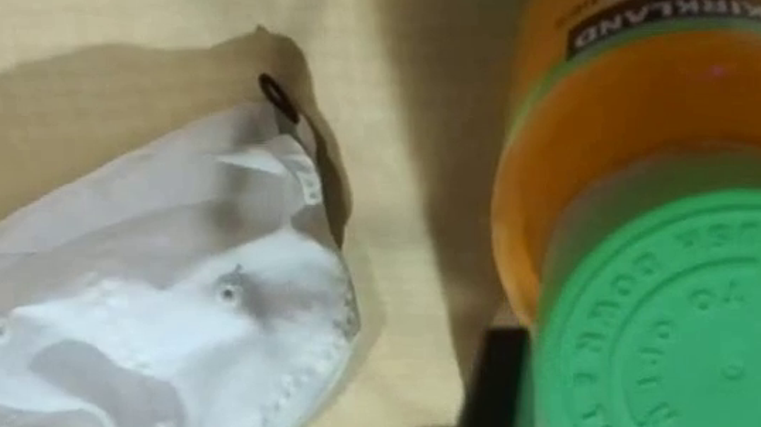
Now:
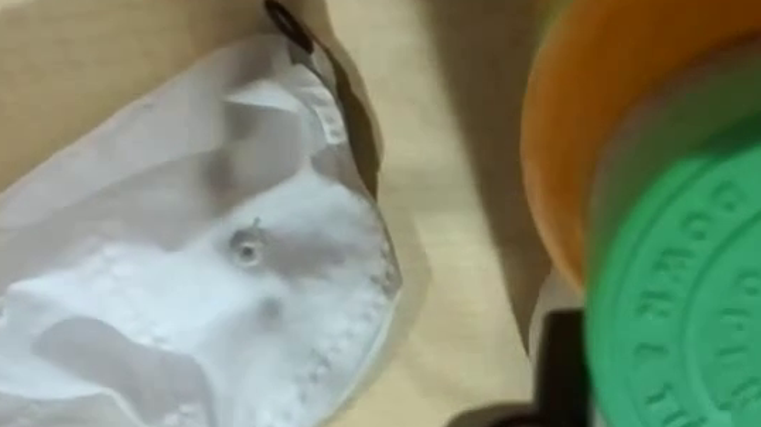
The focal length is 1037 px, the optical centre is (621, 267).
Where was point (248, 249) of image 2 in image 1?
[229, 291]
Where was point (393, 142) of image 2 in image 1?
[361, 202]
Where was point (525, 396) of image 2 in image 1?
[454, 423]
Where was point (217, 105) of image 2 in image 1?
[209, 163]
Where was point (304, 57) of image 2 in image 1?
[291, 127]
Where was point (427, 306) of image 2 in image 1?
[380, 347]
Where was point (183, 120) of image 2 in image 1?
[177, 174]
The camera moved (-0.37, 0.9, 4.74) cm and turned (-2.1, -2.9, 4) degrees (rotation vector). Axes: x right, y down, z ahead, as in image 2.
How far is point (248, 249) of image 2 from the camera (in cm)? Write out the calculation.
Match in image 1: (229, 291)
Lens distortion: small
Without the rotation = (229, 291) rotated by (2.1, 2.9, -4) degrees = (289, 278)
Parallax in x = 289 - 248 = 41 px
Pixels from centre = 289 - 621 = -332 px
Depth = (focal length · move right - pixels from centre · move ahead) / parallax = (1037 · (-0.37) - (-332) · 4.74) / 41 = (-383.69 - (-1573.68)) / 41 = 1189.99 / 41 = 29.0 cm
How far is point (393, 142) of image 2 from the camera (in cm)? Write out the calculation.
Match in image 1: (361, 202)
Lens distortion: small
Without the rotation = (361, 202) rotated by (2.1, 2.9, -4) degrees = (410, 181)
Parallax in y = 181 - 142 = 39 px
Pixels from centre = 181 - 267 = -86 px
Depth = (focal length · move down - pixels from centre · move ahead) / parallax = (1037 · 0.9 - (-86) · 4.74) / 39 = (933.3 - (-407.64)) / 39 = 1340.94 / 39 = 34.4 cm
